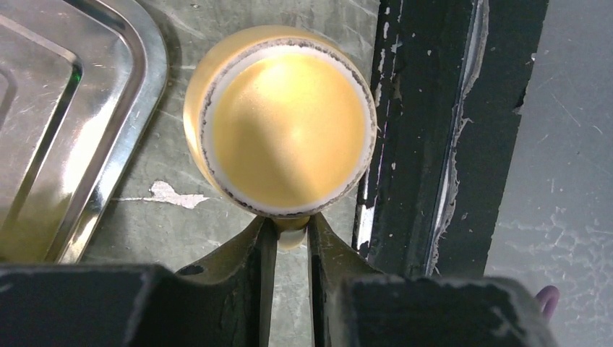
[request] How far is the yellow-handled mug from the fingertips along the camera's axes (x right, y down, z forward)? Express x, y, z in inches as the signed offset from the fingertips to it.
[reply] (-0.1, -1.4, -2.1)
